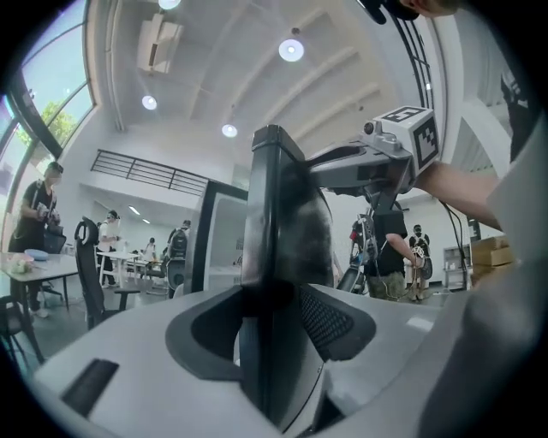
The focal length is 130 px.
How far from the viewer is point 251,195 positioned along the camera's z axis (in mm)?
105

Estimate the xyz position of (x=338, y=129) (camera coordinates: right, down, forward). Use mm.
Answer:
(2530, -3538, 4115)

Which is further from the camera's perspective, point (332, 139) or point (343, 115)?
point (332, 139)

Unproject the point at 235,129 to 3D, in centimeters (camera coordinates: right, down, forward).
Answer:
(-129.4, -306.0, 373.8)

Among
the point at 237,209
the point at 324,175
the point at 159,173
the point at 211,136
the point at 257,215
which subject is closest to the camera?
the point at 257,215

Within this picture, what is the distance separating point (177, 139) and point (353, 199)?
5.600m

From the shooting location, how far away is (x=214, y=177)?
4.413 metres

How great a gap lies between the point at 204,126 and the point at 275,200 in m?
6.090

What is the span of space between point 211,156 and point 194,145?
30.82 inches

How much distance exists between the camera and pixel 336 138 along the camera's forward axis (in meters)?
4.489

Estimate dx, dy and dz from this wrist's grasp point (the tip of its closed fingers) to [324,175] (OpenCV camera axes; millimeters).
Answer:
(51, -105, 30)

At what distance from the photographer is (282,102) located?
3383 mm

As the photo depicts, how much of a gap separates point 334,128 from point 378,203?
18.888 ft

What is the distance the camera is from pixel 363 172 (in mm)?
122

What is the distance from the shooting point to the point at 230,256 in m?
0.431

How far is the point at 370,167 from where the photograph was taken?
0.116 metres

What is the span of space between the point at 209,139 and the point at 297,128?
11.388ft

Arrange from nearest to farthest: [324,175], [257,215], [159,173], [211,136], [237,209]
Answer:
[257,215] < [324,175] < [237,209] < [159,173] < [211,136]

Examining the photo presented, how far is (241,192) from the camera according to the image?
27.4 centimetres

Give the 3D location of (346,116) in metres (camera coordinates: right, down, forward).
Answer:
(2.627, -3.750, 3.563)

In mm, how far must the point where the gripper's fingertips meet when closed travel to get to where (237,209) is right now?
247

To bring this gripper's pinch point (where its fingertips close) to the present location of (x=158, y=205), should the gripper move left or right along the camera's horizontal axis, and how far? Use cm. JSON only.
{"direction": "left", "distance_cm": 363.6}

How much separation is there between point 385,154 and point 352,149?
1.91 inches

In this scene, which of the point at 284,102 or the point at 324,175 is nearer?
the point at 324,175

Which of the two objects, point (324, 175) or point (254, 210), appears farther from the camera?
point (324, 175)

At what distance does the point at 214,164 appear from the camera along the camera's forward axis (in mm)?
4411
